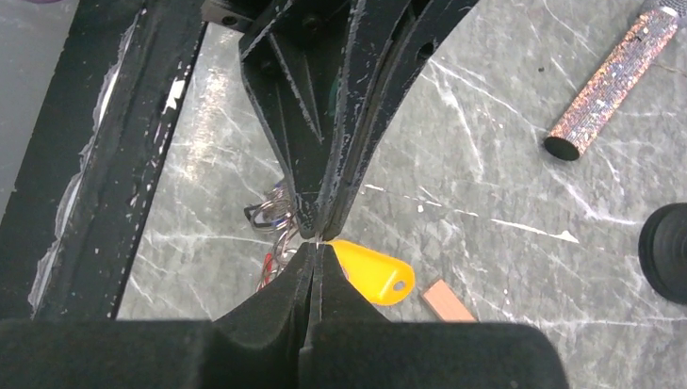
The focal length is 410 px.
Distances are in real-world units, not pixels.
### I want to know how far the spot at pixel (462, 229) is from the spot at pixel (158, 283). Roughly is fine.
about 30 cm

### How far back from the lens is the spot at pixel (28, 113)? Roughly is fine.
about 37 cm

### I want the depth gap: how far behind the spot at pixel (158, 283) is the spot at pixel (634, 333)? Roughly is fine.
about 6 cm

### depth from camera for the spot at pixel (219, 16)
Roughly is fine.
about 16 cm

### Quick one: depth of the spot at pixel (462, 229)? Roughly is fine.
about 42 cm

